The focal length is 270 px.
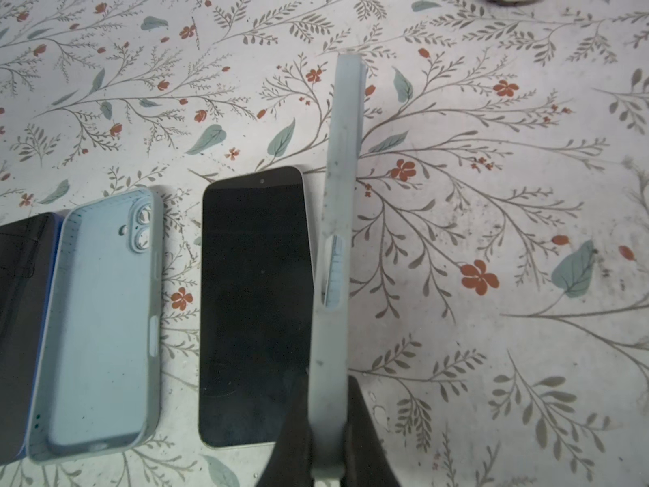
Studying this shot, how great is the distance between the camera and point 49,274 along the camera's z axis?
0.623 ft

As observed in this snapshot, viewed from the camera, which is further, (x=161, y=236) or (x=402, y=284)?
(x=161, y=236)

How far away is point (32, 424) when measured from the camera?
162 millimetres

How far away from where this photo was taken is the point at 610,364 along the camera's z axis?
0.427ft

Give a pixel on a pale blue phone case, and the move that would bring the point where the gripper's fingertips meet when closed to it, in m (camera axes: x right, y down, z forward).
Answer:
(339, 189), offset (0.005, -0.065, -0.004)

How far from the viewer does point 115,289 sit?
18.7cm

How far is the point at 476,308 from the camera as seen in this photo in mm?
147

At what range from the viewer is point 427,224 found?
6.49 inches

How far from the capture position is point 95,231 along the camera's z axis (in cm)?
20.3

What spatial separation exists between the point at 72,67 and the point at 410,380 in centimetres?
39.5

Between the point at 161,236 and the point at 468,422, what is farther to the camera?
the point at 161,236

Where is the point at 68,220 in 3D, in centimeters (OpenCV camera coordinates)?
(-18.9, -1.6, 20.4)

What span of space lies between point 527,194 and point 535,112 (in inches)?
2.27

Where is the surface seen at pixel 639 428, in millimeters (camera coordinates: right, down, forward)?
(142, 78, 122)

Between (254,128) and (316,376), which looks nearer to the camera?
(316,376)

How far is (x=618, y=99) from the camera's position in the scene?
0.549 feet

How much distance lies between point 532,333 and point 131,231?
0.259 m

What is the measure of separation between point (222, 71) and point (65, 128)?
5.90 inches
